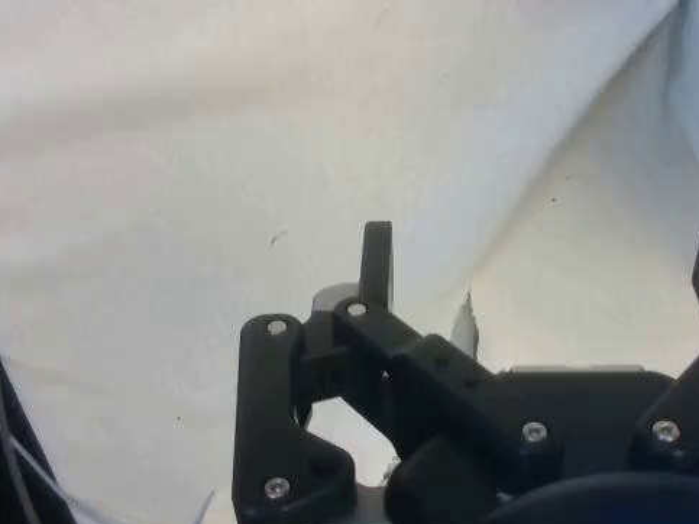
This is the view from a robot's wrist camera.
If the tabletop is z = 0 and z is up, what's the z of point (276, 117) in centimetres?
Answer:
Approx. 0.0 centimeters
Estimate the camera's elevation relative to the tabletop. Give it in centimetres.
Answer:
Approx. 51.7 centimeters
